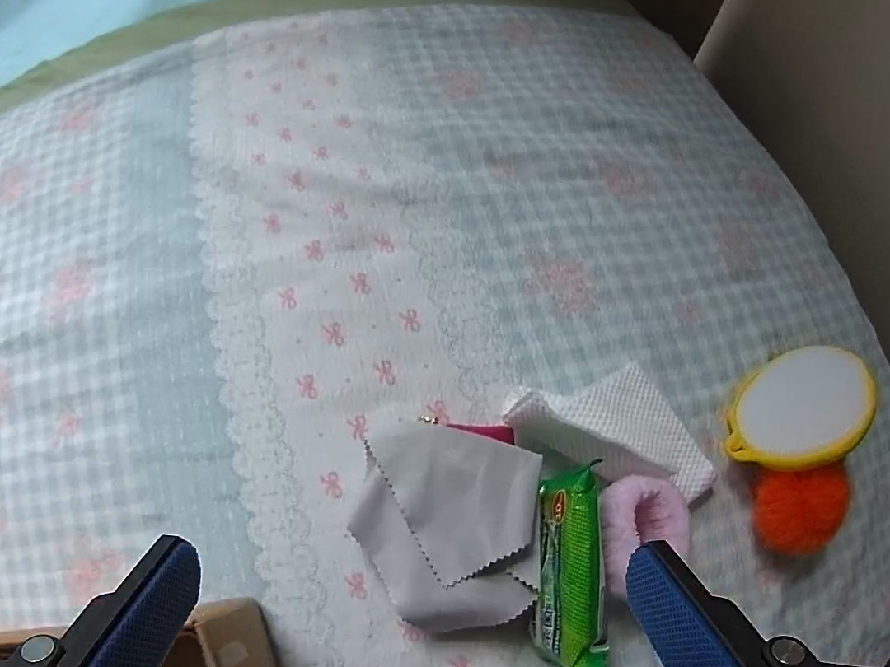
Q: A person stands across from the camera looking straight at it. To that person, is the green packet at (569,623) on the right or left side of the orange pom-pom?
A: right
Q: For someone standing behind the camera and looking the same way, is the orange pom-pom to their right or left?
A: right
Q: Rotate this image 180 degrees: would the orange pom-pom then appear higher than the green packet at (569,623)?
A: no
